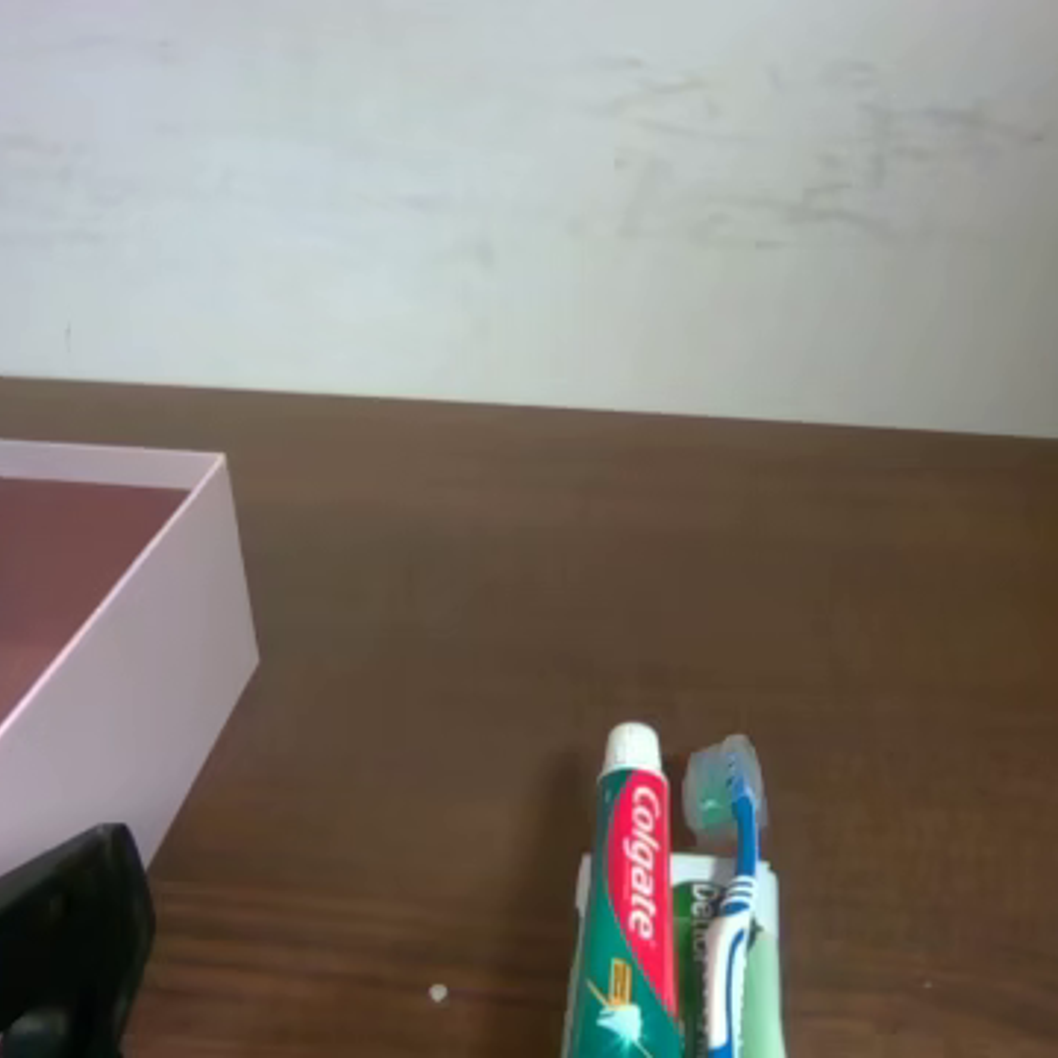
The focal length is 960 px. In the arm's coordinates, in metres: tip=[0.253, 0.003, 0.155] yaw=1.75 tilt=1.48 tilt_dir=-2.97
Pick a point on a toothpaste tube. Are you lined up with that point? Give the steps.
Toothpaste tube: at (624, 994)
Where the gripper would land if lowered straight down: below the image
Offset right in the image ≈ 0.011 m
Offset up in the image ≈ 0.069 m
Image right, in the arm's axes = (cos(yaw), sin(yaw)) = (cos(1.75), sin(1.75)) = (-0.178, 0.984)
Image up, in the arm's axes = (-sin(yaw), cos(yaw)) = (-0.984, -0.178)
Move = offset right · image right + offset up · image up = 0.011 · (-0.178, 0.984) + 0.069 · (-0.984, -0.178) = (-0.070, -0.001) m
New position = tip + move = (0.253, 0.003) + (-0.070, -0.001) = (0.183, 0.002) m
Length of the move = √((-0.070)² + (-0.001)²) = 0.070 m
Lined up (within 0.02 m)? 0.070 ≥ 0.02, so no
